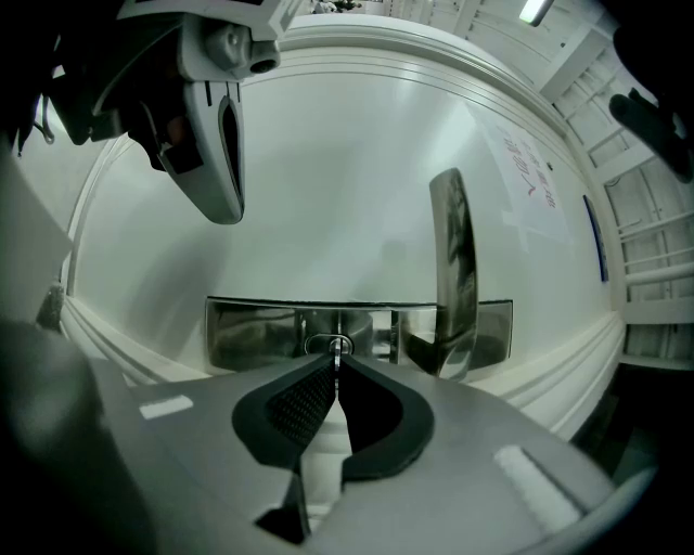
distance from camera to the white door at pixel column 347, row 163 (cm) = 15.8
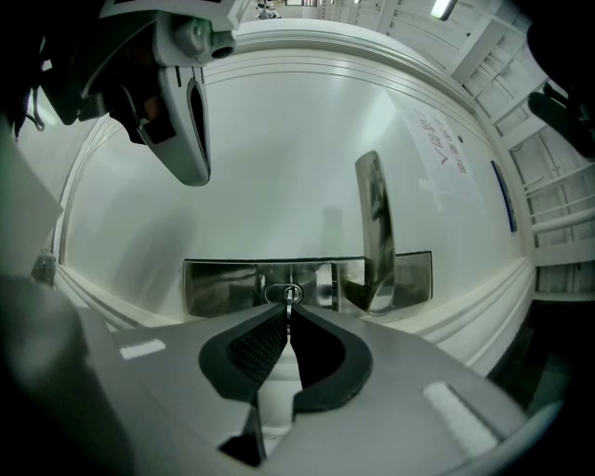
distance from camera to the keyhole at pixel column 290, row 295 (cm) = 13.3
